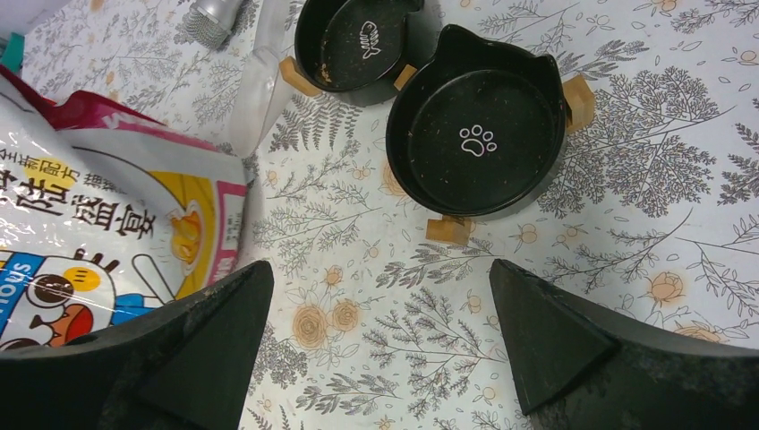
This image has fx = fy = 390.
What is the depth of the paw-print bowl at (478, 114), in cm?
29.1
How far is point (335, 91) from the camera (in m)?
0.329
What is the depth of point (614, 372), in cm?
7.0
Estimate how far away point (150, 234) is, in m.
0.299
